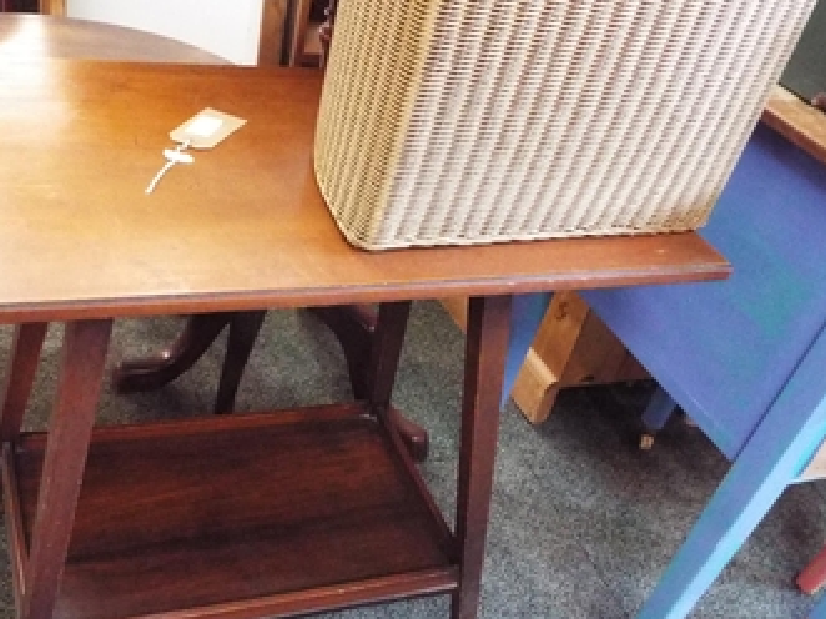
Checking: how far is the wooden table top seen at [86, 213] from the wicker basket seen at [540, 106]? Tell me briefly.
Estimated: 38.0 cm.
